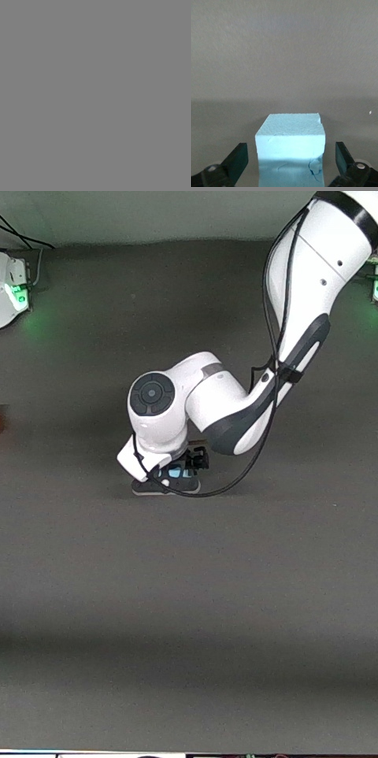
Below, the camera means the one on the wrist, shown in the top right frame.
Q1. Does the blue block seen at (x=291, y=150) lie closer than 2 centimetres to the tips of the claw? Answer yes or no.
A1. No

